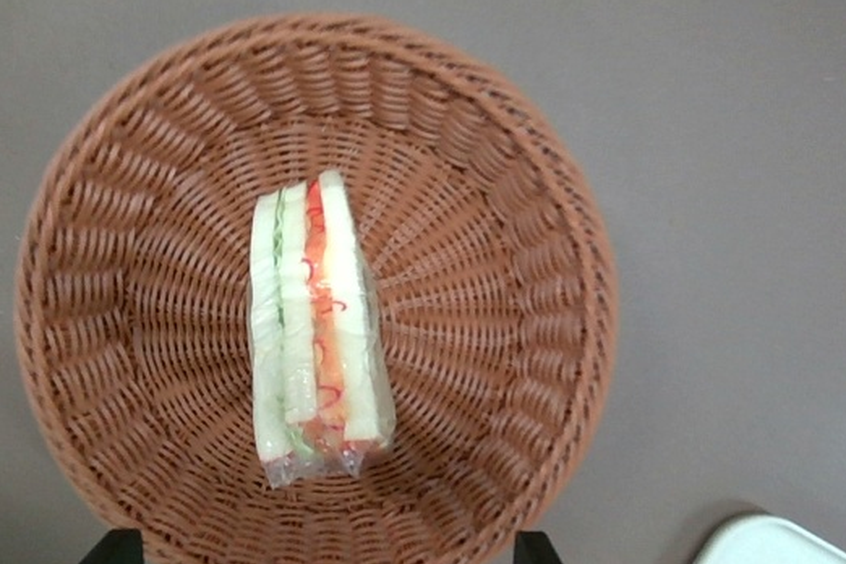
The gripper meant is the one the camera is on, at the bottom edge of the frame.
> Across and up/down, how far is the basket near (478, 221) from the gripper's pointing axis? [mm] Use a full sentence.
To center the basket near (478, 221) on the tool axis, the gripper moves 66mm to the right and 85mm up.
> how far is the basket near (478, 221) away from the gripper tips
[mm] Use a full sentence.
The separation between the fingertips and the basket near (478, 221) measures 219mm.
